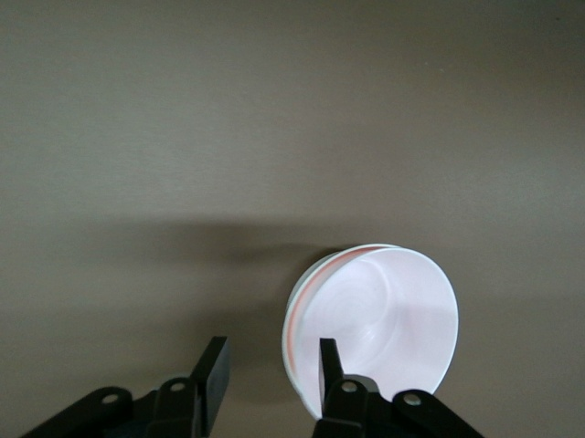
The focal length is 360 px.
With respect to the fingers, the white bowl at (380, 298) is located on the right.
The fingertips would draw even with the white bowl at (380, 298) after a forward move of 4.2 in.
